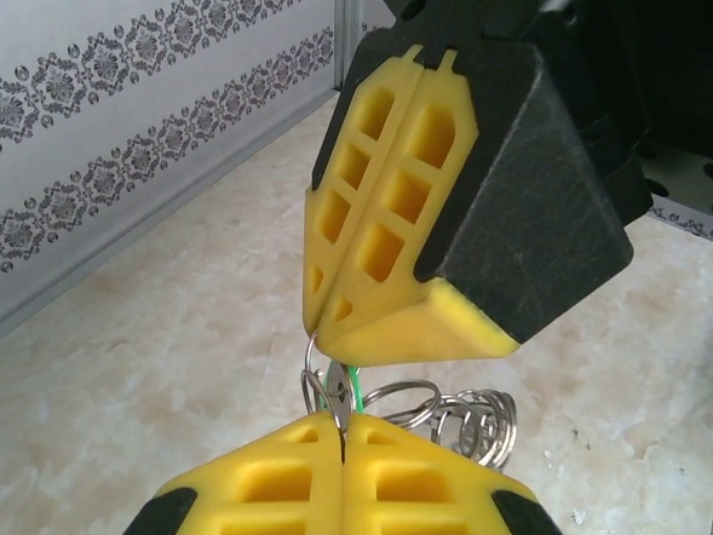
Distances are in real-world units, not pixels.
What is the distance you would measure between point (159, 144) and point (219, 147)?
0.117 meters

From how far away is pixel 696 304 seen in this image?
606 millimetres

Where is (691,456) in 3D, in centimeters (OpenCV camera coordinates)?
(33.3, 18.8, 48.0)

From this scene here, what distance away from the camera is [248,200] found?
27.43 inches

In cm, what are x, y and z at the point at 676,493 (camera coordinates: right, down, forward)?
(30.2, 21.4, 45.7)

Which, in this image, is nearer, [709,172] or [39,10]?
[709,172]

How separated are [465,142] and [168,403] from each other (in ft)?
1.618

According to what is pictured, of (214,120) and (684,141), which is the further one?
(214,120)

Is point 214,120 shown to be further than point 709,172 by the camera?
Yes

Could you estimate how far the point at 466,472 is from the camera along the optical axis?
0.229 ft

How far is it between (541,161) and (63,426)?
54.1 cm

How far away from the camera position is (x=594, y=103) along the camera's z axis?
0.087 m

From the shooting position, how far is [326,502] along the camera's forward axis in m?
0.062

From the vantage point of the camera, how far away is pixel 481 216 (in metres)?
0.075

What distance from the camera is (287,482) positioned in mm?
73

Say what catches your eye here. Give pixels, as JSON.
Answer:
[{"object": "green key", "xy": [346, 395]}]

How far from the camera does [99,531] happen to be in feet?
1.347

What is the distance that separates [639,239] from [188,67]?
671mm
